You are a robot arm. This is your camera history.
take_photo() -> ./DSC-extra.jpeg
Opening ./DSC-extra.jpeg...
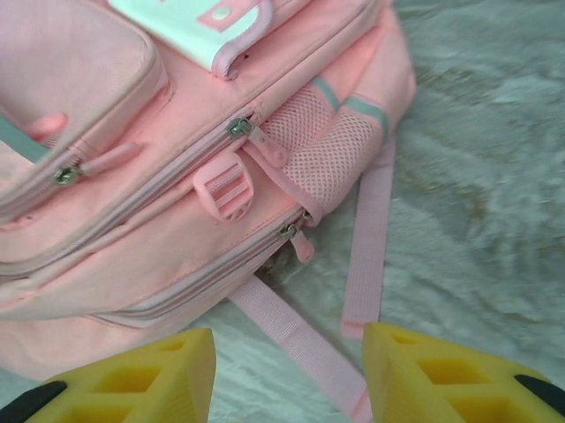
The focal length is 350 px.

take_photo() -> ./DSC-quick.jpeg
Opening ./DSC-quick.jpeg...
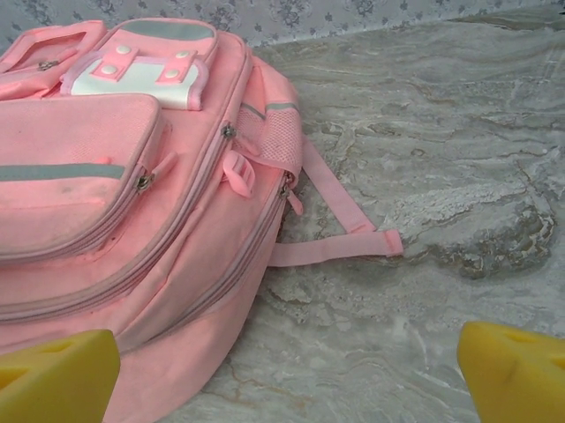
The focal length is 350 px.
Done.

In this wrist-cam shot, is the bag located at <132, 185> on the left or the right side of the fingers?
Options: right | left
left
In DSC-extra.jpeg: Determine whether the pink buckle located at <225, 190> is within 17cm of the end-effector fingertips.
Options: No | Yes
Yes
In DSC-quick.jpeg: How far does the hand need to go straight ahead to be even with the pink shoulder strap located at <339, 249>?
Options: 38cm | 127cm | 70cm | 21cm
21cm
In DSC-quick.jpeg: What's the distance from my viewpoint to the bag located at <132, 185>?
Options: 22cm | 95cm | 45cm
22cm
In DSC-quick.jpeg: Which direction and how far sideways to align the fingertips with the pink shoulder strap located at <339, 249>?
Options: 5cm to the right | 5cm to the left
5cm to the right
